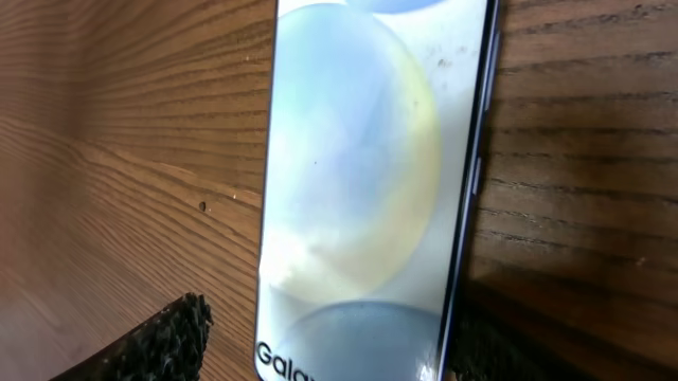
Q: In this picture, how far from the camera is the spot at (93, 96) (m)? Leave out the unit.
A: 0.224
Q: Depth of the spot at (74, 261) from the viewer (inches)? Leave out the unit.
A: 10.4
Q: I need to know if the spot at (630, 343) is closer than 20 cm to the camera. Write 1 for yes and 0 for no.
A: 1
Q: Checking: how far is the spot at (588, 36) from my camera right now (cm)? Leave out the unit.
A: 7.9
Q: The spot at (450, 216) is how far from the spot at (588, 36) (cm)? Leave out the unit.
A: 5.2
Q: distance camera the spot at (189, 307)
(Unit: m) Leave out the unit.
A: 0.083
